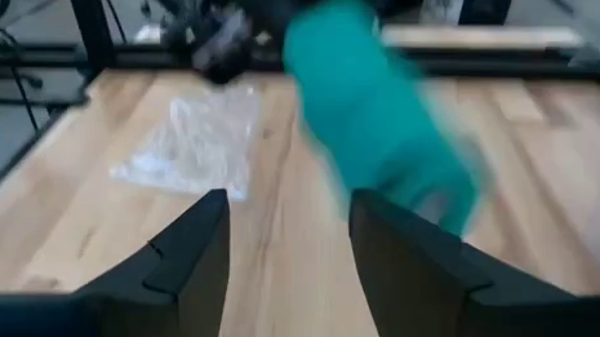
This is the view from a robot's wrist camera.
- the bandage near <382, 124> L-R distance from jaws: Right: 2.7 centimeters.
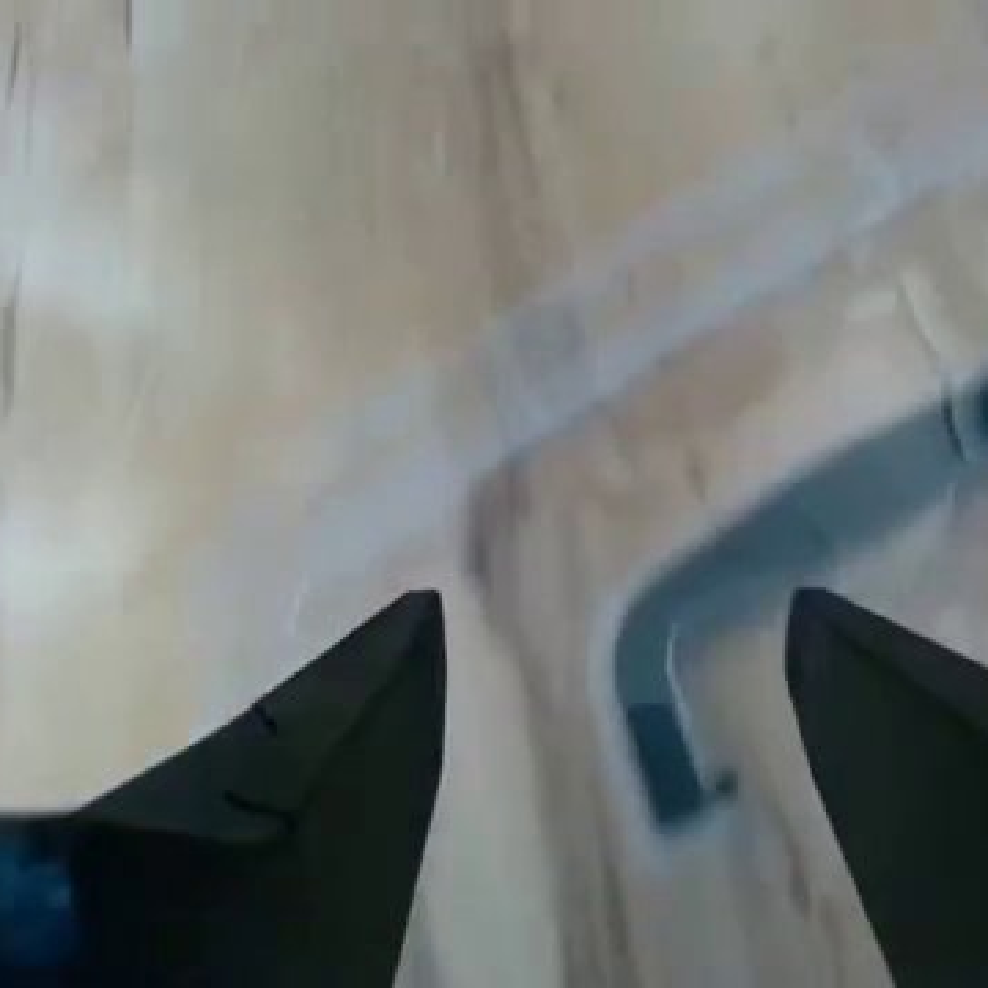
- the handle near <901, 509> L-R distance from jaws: Right: 5.0 centimeters.
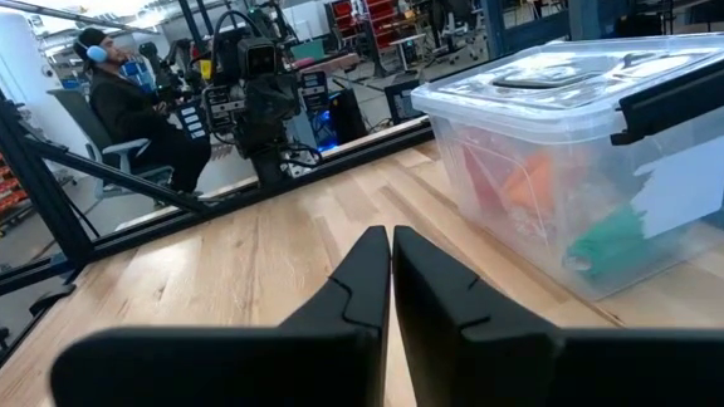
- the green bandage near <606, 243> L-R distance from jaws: Right: 18.2 centimeters.
